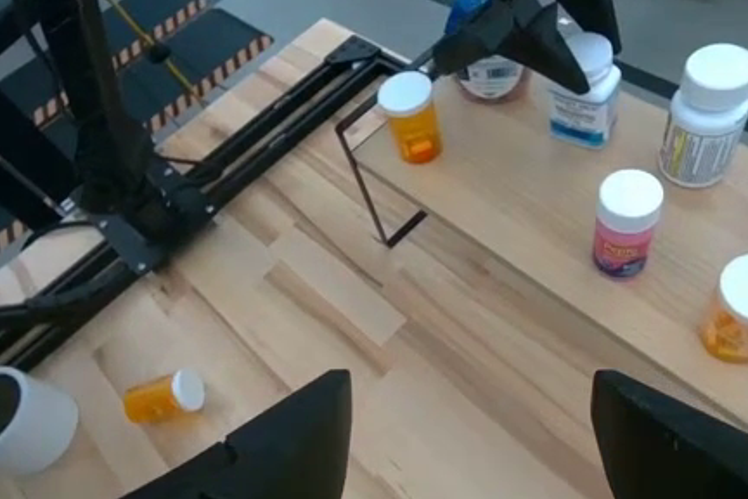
### If the blue-lidded bottle at (492,80) were nudged slightly rightward in the image, would it get farther sideways from the white cap at (719,68)?
A: no
B: yes
A

### If the picture were rotated 90 degrees to the left, would the blue-lidded bottle at (492,80) sit above or below the white cap at (719,68)?
A: above
B: below
B

